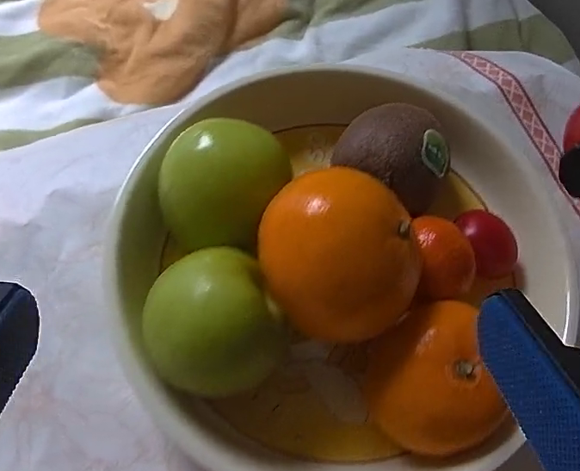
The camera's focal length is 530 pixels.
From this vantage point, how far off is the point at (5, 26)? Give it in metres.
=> 0.485 metres
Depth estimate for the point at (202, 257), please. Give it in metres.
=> 0.178 metres
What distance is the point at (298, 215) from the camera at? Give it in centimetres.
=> 17.0 centimetres
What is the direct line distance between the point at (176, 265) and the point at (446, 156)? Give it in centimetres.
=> 12.6 centimetres
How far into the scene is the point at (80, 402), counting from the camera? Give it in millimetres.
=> 198 millimetres
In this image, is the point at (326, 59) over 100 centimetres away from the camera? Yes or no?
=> No
